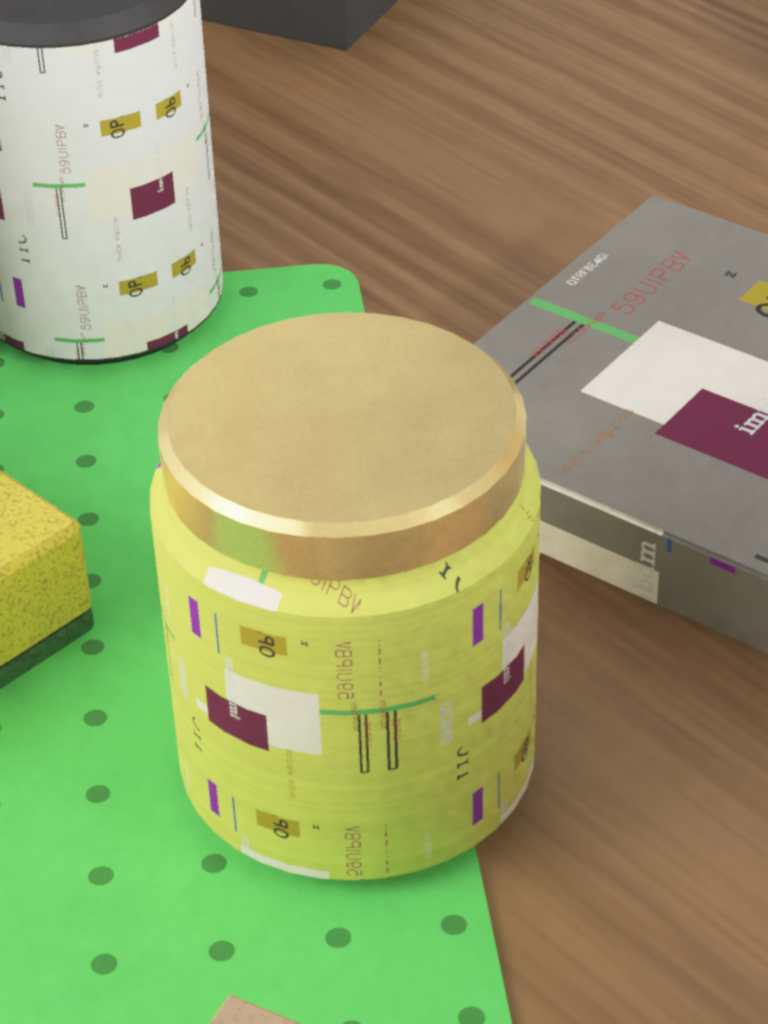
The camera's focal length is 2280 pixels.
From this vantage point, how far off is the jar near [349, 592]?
45.6cm
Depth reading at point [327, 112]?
78.4cm
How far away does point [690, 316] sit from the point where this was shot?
63.9cm
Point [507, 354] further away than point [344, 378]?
yes
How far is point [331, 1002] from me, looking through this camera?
48.6cm
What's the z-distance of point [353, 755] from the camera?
48.0cm
